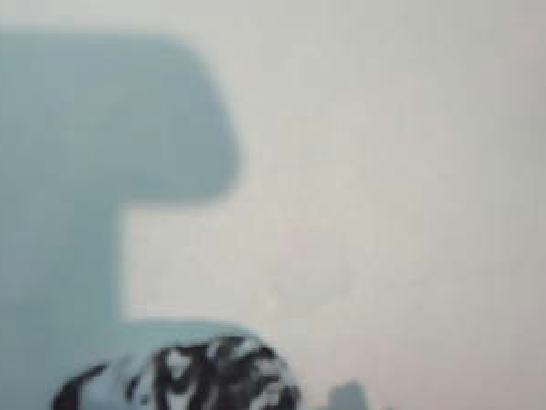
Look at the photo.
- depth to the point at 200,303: 12.1 cm
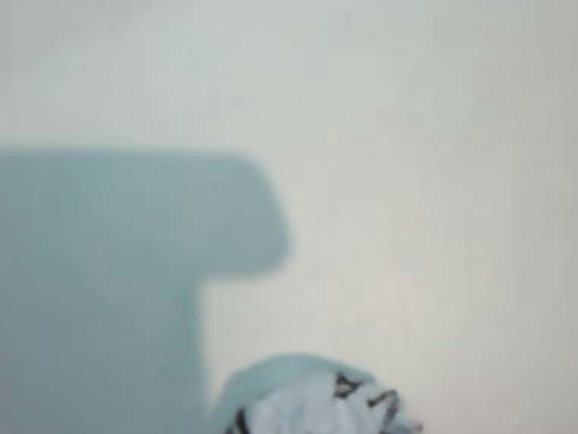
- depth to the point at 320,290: 14.3 cm
